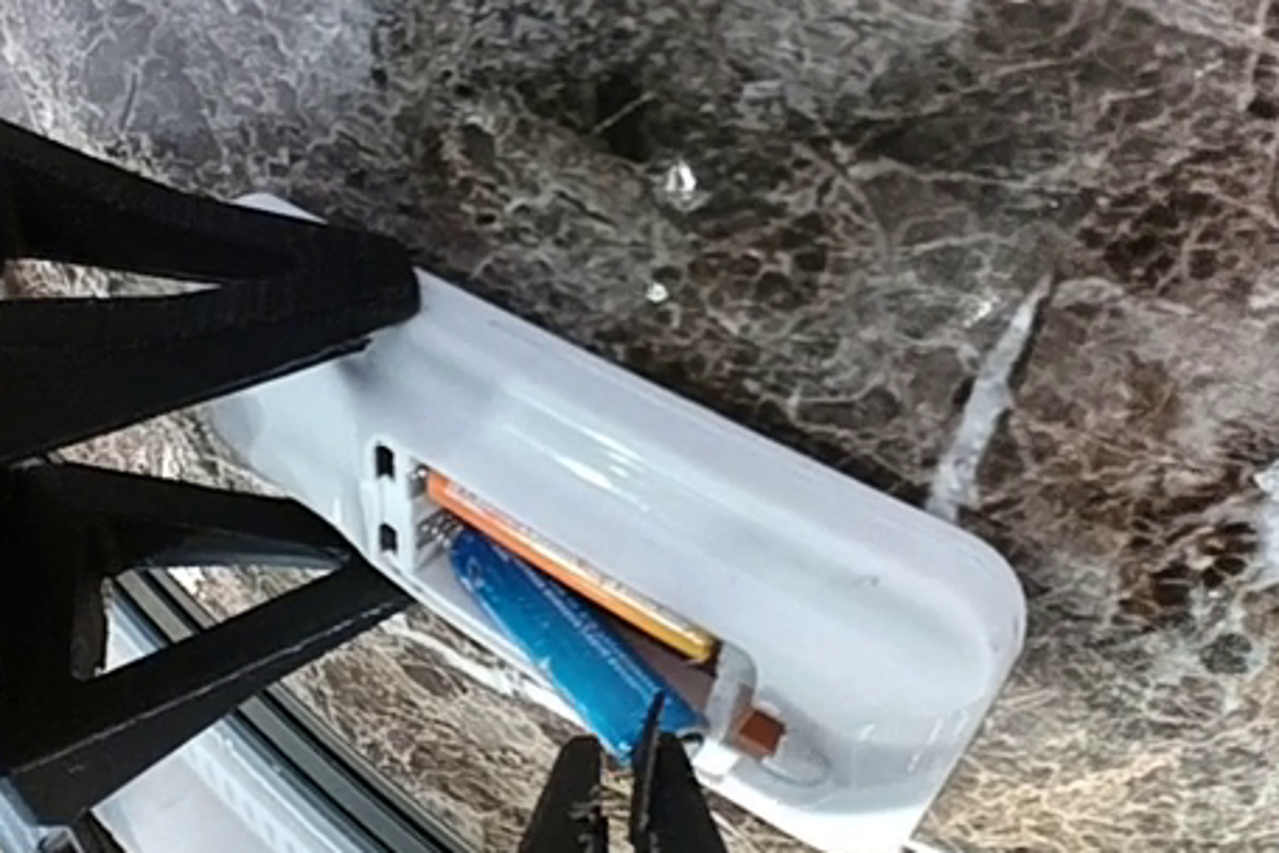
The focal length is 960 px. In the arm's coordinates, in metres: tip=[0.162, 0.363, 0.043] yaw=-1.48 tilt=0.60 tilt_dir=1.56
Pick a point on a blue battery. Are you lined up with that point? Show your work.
Blue battery: at (559, 643)
Where the gripper would land if lowered straight down: (659, 729)
Error right in the image: about -0.016 m
Error up in the image: about 0.002 m
Image right, in the arm's axes = (cos(yaw), sin(yaw)) = (cos(-1.48), sin(-1.48)) = (0.091, -0.996)
Image up, in the arm's axes = (-sin(yaw), cos(yaw)) = (0.996, 0.091)
Move = error right * image right + error up * image up = -0.016 * (0.091, -0.996) + 0.002 * (0.996, 0.091) = (0.001, 0.016) m
Goal = tip + move = (0.162, 0.363) + (0.001, 0.016) = (0.163, 0.379) m
Length of the move = sqrt(0.001^2 + 0.016^2) = 0.016 m
Lined up (within 0.02 m)? 0.016 < 0.02, so yes
